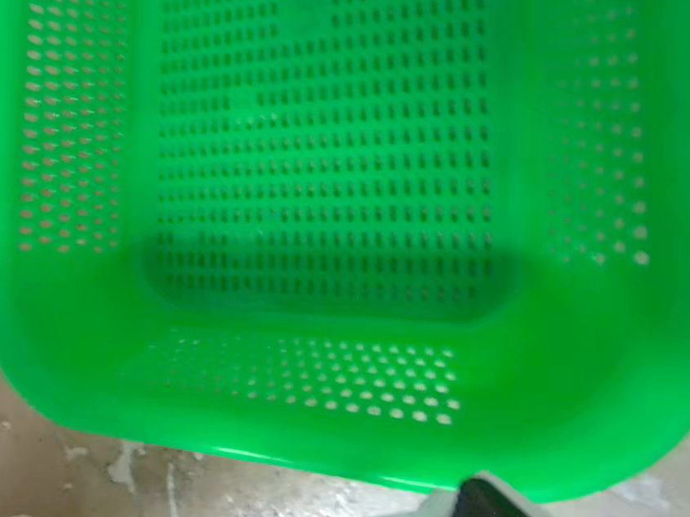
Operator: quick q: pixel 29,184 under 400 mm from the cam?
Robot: Yes
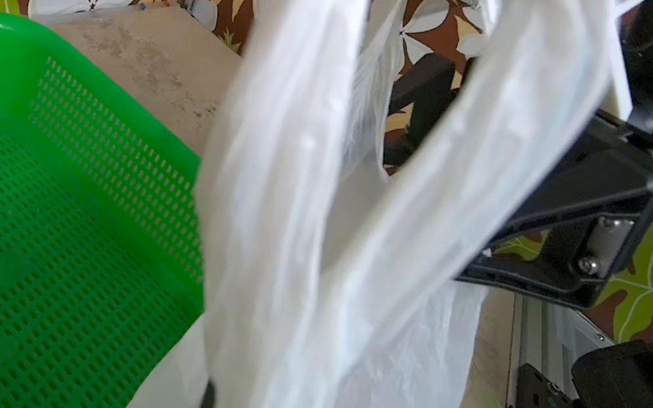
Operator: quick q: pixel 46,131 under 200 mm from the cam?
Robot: No
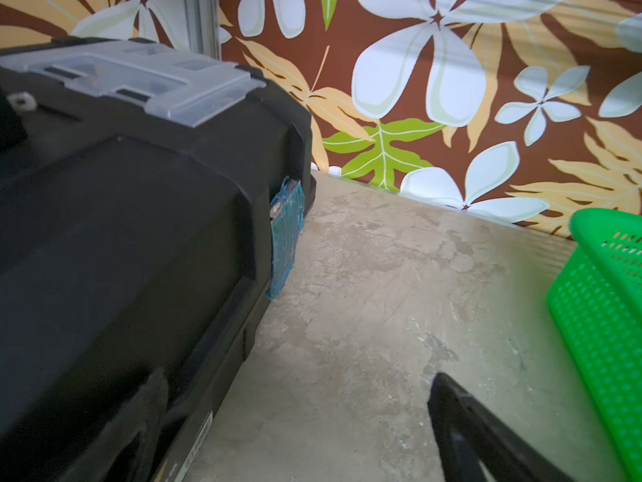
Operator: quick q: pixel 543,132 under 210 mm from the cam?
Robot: No
